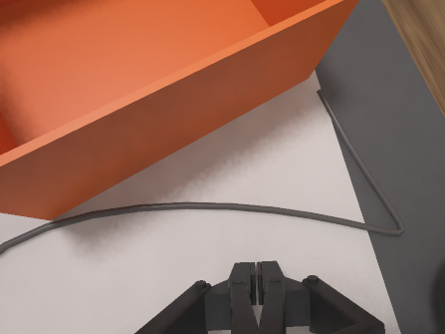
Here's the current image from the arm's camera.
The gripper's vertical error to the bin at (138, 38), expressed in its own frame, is 12.5 cm up.
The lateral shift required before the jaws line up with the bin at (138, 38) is 6.7 cm to the left.
